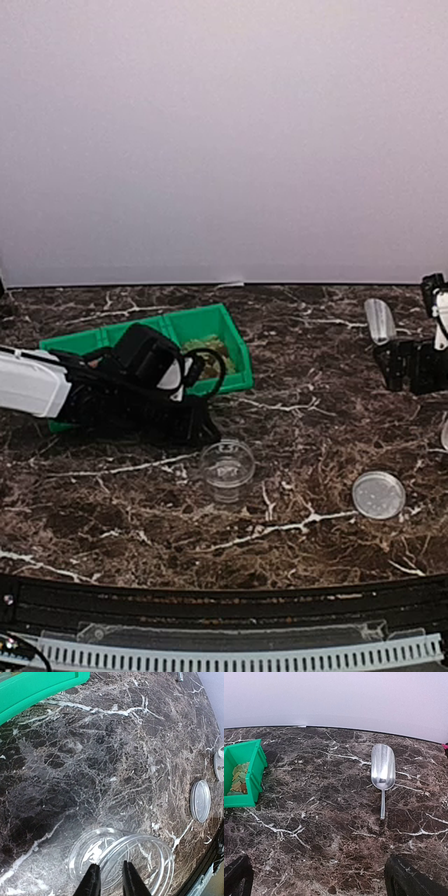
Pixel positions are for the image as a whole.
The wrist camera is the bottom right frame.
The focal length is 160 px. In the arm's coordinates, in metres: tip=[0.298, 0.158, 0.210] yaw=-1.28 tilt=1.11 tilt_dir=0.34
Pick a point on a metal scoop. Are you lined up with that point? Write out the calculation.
Metal scoop: pixel (383, 772)
Spot straight below the gripper: (330, 881)
Gap right in the image ≈ 0.125 m
Gap up in the image ≈ 0.205 m
Image right, in the arm's axes = (cos(yaw), sin(yaw)) = (cos(-1.28), sin(-1.28)) = (0.287, -0.958)
Image up, in the arm's axes = (-sin(yaw), cos(yaw)) = (0.958, 0.287)
Move = gap right × image right + gap up × image up = 0.125 × (0.287, -0.958) + 0.205 × (0.958, 0.287) = (0.232, -0.061) m
New position = tip + move = (0.298, 0.158) + (0.232, -0.061) = (0.530, 0.097) m
Distance to move = √(0.232² + (-0.061)²) = 0.240 m
Lined up (within 0.02 m)? 0.240 ≥ 0.02, so no
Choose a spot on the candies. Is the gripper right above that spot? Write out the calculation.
Candies: pixel (238, 778)
Spot straight below the gripper: (330, 881)
Gap right in the image ≈ -0.252 m
Gap up in the image ≈ 0.257 m
Image right, in the arm's axes = (cos(yaw), sin(yaw)) = (cos(-1.28), sin(-1.28)) = (0.287, -0.958)
Image up, in the arm's axes = (-sin(yaw), cos(yaw)) = (0.958, 0.287)
Move = gap right × image right + gap up × image up = -0.252 × (0.287, -0.958) + 0.257 × (0.958, 0.287) = (0.174, 0.315) m
New position = tip + move = (0.298, 0.158) + (0.174, 0.315) = (0.472, 0.473) m
Distance to move = √(0.174² + 0.315²) = 0.360 m
Lined up (within 0.02 m)? 0.360 ≥ 0.02, so no
